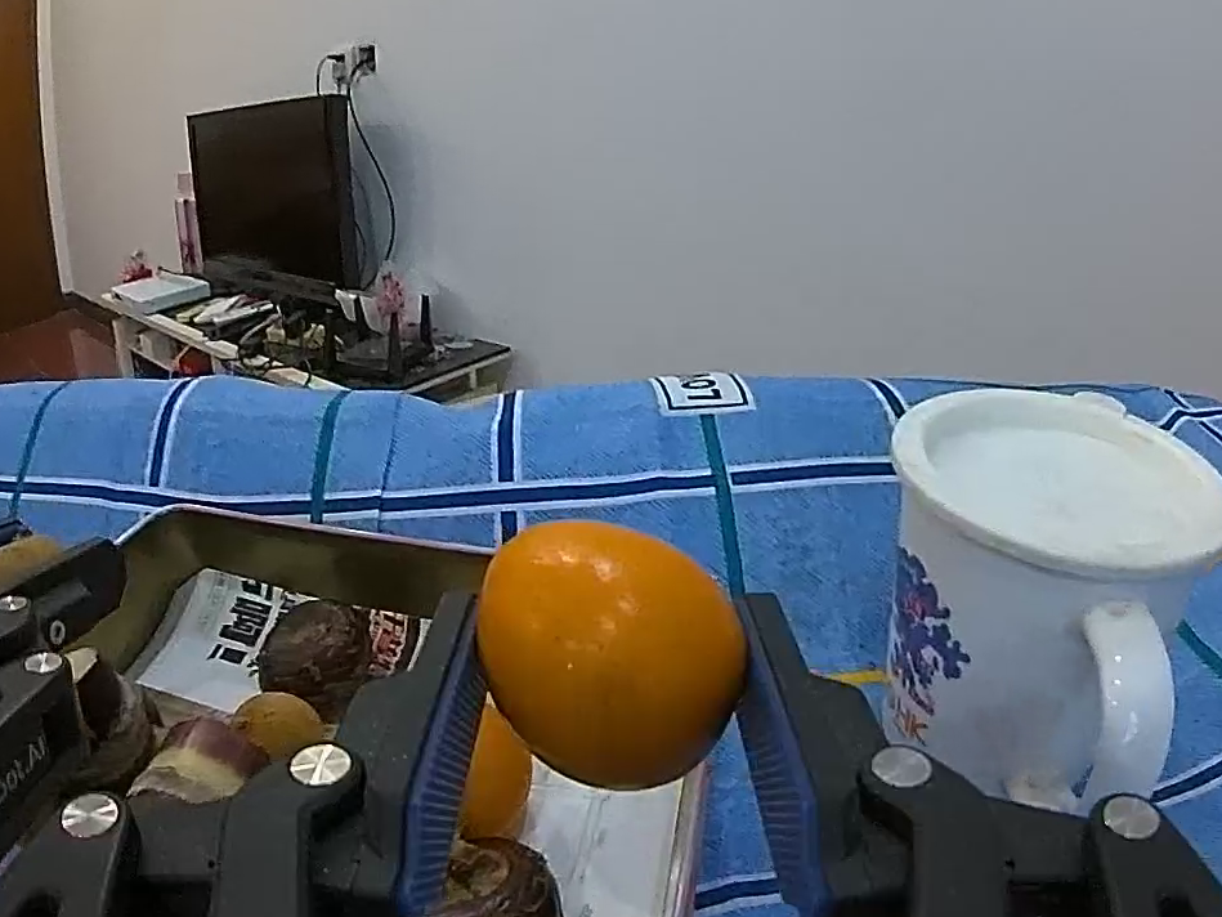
Query: Is the white mug or the orange at pixel column 611, row 648 the nearer one?
Result: The orange.
Query: Judging by the image, how wide do you think the orange at pixel column 611, row 648 is? No need to be exact.
Result: Roughly 4 cm.
Query: Tell me how far it is between the orange at pixel column 611, row 648 and the white mug at pixel column 1061, row 526. No need to be exact.
Result: Roughly 12 cm.
